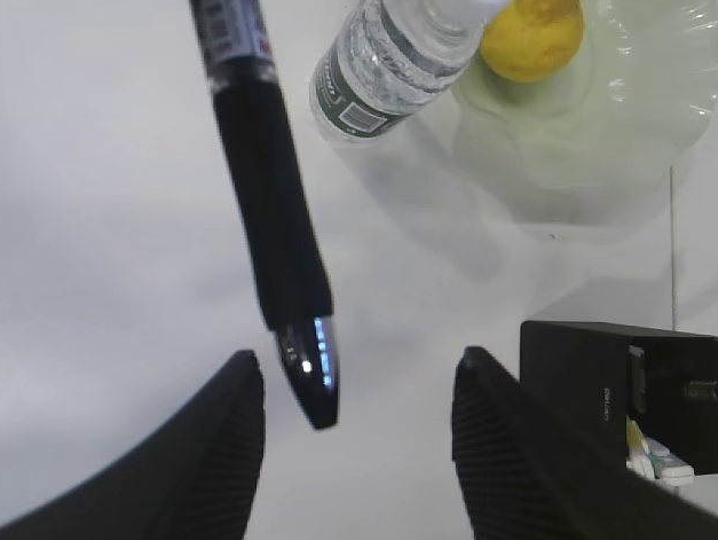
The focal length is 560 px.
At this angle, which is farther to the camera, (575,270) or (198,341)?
(575,270)

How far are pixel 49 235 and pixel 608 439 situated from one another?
329mm

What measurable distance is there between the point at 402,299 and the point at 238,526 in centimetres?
28.1

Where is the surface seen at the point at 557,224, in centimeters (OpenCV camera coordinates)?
(14.5, -3.4, 41.1)

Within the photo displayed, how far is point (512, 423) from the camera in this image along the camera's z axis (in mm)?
87

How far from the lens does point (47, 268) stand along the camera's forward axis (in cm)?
31.8

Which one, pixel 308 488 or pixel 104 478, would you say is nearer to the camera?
pixel 104 478

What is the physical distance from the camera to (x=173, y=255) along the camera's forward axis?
33.6cm

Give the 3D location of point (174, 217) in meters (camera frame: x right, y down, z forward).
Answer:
(-0.110, -0.032, 0.336)

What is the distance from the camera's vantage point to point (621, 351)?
1.003 ft

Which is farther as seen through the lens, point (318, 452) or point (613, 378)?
point (318, 452)

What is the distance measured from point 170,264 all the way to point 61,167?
0.080 meters

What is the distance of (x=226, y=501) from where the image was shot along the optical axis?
0.089 meters

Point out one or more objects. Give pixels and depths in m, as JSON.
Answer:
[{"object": "pen holder", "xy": [623, 377], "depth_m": 0.303}]

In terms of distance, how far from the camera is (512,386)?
9.9 centimetres

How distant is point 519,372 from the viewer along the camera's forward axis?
1.307 feet

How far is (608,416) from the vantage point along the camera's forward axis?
1.027 feet

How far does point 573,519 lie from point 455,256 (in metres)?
0.329
